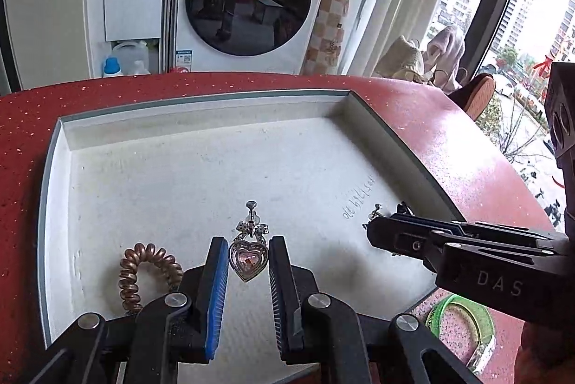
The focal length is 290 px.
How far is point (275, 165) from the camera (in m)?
0.235
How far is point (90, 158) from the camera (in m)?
0.207
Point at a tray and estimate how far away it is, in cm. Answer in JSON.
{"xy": [170, 174], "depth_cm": 21.1}
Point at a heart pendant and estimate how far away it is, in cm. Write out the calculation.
Location: (247, 257)
Opposite edges: (248, 241), (248, 281)
Size in the image = 281 - 241 = 40 px
Real size ≈ 1.8 cm
Depth = focal length · real size / size in the image = 290 · 1.8 / 40 = 13.1 cm
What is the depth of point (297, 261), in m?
0.177
